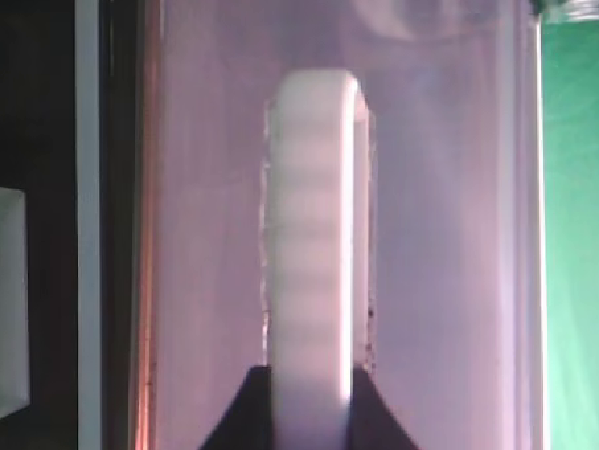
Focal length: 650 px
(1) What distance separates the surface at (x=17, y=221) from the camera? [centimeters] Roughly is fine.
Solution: 37
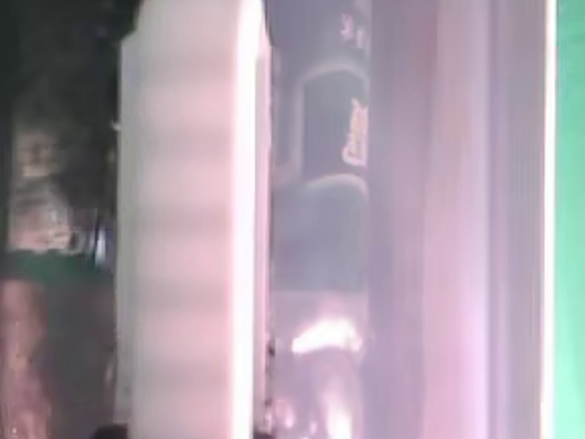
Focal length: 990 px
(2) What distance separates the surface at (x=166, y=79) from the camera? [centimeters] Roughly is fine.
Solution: 10
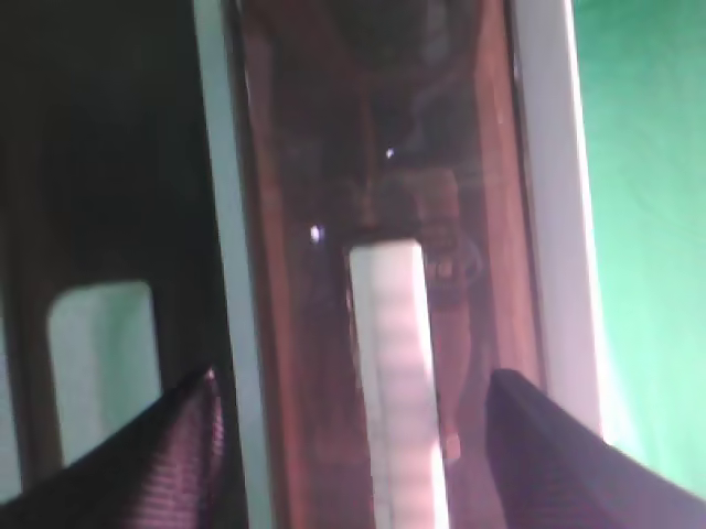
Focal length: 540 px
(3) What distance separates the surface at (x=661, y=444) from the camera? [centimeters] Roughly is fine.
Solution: 34
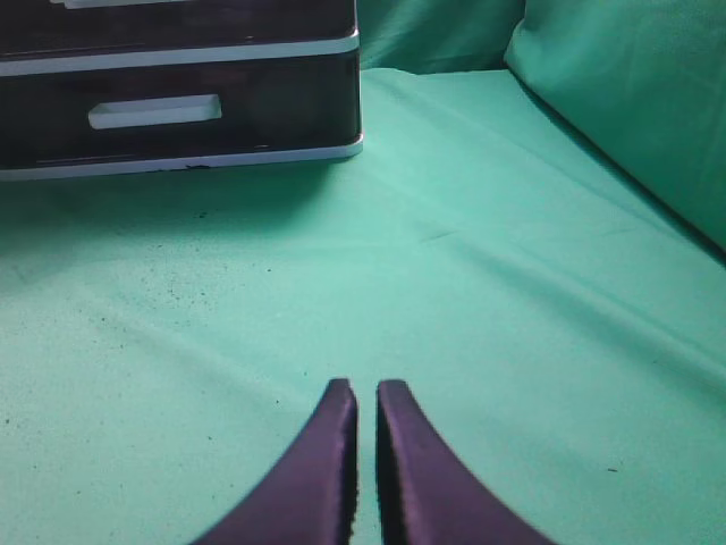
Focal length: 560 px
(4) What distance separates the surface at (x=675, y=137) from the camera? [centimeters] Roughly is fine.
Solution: 41
